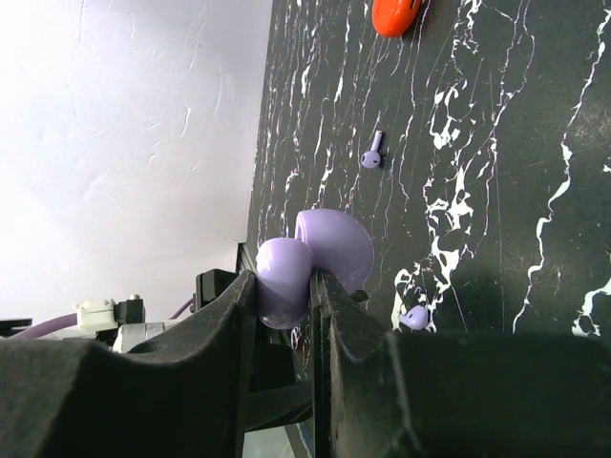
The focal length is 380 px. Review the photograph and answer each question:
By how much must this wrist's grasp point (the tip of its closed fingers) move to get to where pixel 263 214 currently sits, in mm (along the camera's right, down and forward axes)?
(-72, -51, 562)

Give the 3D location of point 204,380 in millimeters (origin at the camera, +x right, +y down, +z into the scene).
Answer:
(-16, 24, 61)

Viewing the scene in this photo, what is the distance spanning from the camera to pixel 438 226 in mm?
254

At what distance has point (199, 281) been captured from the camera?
263mm

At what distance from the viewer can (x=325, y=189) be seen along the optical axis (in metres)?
0.44

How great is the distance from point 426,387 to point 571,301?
17.5 centimetres

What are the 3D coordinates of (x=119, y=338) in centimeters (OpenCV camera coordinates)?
(-9.9, 5.6, 19.8)

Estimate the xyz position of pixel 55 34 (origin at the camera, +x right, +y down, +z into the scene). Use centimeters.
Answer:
(-43.4, -34.3, 64.3)

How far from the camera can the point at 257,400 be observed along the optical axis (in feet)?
0.78

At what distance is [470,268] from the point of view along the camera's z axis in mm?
226

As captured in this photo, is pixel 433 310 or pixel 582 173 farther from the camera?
pixel 433 310

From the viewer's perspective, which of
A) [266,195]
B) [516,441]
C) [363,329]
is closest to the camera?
[516,441]

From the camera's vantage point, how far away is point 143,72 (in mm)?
703

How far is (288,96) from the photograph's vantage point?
0.58 metres

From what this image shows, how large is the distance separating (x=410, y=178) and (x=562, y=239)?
0.13 metres

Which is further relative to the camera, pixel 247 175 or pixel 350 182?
pixel 247 175

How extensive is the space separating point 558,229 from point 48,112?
2.645 ft

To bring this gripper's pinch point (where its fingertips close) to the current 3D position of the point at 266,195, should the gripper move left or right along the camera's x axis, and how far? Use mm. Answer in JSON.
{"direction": "left", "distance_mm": 64}

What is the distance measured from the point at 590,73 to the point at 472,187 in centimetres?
8.0

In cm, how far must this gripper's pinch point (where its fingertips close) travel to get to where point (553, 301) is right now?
12.9

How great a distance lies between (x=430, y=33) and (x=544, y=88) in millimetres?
114

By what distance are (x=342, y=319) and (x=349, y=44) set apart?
37.4 cm

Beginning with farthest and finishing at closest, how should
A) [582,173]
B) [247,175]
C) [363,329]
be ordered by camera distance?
[247,175] > [582,173] > [363,329]

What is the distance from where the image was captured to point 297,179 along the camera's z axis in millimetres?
531

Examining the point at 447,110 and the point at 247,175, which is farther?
the point at 247,175

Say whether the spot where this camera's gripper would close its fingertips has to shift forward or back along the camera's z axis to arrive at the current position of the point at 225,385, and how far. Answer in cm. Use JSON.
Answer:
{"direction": "back", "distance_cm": 7.1}

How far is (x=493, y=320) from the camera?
209 mm
